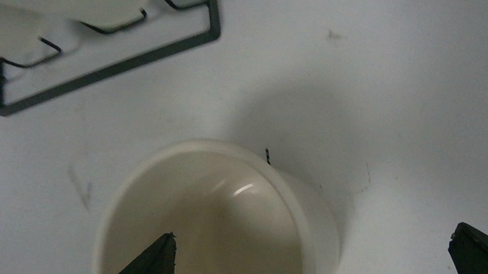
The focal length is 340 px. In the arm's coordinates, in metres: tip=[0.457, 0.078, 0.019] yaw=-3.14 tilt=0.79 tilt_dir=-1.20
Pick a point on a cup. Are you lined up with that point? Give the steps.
Cup: at (213, 249)
Going straight down, the gripper lands at: (310, 234)
Gap right in the image ≈ -0.083 m
Gap up in the image ≈ -0.012 m
Image right, in the arm's axes = (cos(yaw), sin(yaw)) = (cos(-3.14), sin(-3.14)) = (-1.000, -0.002)
Image up, in the arm's axes = (-sin(yaw), cos(yaw)) = (0.002, -1.000)
Move = gap right × image right + gap up × image up = -0.083 × (-1.000, -0.002) + (-0.012) × (0.002, -1.000) = (0.083, 0.012) m
Goal = tip + move = (0.457, 0.078) + (0.083, 0.012) = (0.540, 0.090) m
Length of the move = √(0.083² + 0.012²) = 0.084 m
Lined up (within 0.02 m)? 0.084 ≥ 0.02, so no
